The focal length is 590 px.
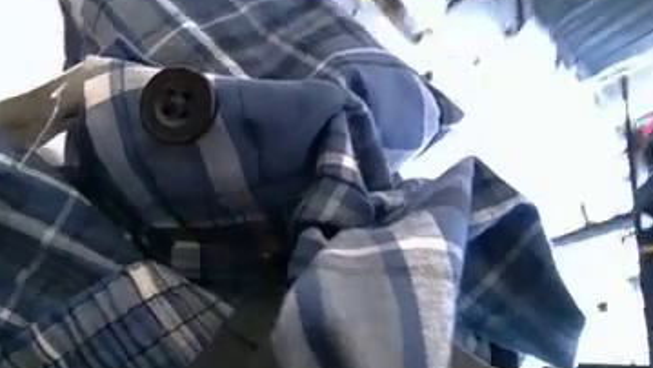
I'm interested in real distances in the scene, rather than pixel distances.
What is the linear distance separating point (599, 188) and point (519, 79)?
84.4 cm

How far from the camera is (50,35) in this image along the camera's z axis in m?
1.532

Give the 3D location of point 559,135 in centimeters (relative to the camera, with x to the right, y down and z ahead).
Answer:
(147.0, -30.8, 394.4)

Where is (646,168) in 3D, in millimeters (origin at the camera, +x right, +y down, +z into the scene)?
(1141, -55, 2251)

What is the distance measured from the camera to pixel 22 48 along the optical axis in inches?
57.34

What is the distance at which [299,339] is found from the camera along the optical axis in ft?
0.232

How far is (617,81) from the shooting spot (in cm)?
444.4

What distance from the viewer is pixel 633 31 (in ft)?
13.738

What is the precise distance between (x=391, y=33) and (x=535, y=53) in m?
1.660

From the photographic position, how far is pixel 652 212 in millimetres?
2127

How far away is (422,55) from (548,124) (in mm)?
1220

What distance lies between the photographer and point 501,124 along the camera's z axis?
3455mm

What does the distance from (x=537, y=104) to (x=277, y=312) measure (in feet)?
13.324

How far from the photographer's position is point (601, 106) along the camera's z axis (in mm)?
4549

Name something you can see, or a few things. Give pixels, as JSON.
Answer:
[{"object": "plaid shirt", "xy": [353, 334]}]
